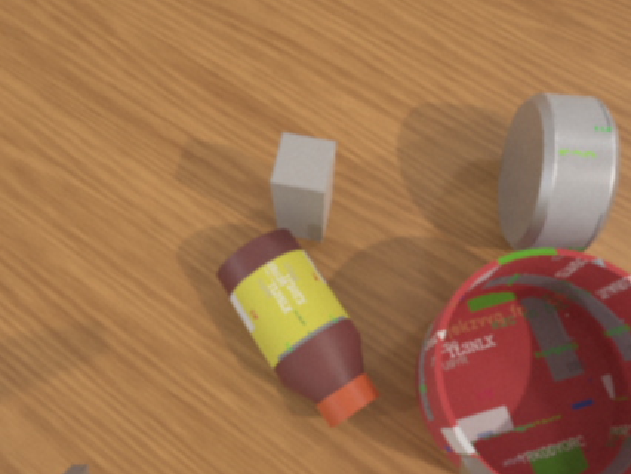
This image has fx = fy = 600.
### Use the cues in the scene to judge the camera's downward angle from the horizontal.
71°.

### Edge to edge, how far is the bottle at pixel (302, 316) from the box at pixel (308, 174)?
0.5 cm.

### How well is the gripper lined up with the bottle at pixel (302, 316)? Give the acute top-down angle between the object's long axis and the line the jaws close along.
59°.

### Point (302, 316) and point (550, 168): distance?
13.7 cm.

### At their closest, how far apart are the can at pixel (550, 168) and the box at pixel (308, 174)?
9.9 cm.

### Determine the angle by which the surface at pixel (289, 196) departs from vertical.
0°.

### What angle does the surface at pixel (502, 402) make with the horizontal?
0°.

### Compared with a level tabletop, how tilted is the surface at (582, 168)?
20°.

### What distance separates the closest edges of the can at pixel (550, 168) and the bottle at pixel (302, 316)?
9.5 cm.

